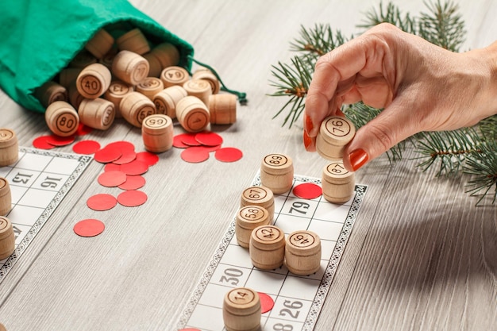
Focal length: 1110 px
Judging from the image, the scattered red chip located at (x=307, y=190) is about 0.017 m long.
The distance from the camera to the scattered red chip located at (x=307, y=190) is 0.661 m.
